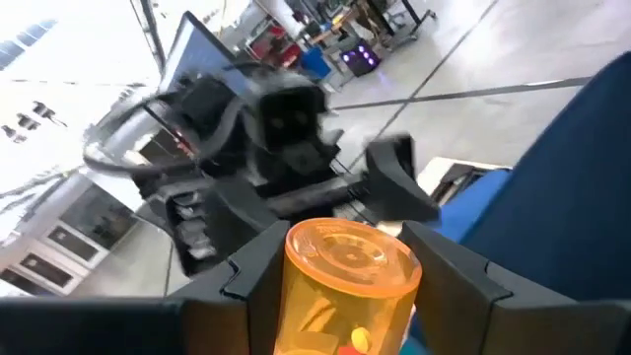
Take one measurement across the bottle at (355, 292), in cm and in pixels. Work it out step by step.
Actual size ≈ 3.5 cm
Opposite edges: (282, 283), (414, 300)
Size in pixels = √((414 − 282)² + (300 − 283)²) = 133 px
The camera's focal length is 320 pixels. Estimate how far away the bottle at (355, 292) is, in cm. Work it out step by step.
Distance from the camera = focal length × actual size ÷ size in pixels = 320 × 3.5 ÷ 133 = 8.4 cm
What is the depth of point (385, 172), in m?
0.212
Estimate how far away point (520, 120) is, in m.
2.142
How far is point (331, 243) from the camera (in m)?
0.095
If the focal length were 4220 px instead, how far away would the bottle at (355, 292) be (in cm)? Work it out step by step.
Distance from the camera = focal length × actual size ÷ size in pixels = 4220 × 3.5 ÷ 133 = 111.1 cm
